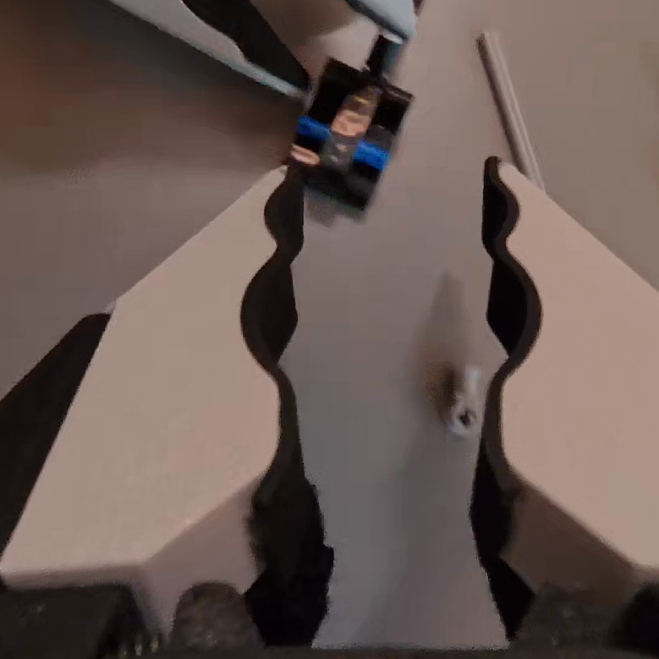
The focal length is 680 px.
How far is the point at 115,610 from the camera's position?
0.065 m

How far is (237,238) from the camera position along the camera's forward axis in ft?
0.352

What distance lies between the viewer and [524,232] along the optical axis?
0.346 ft

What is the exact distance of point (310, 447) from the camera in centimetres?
17.2

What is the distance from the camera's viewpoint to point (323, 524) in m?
0.170

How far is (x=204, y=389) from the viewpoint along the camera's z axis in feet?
0.275

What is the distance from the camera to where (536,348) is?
0.282ft

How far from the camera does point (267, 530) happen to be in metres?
0.076
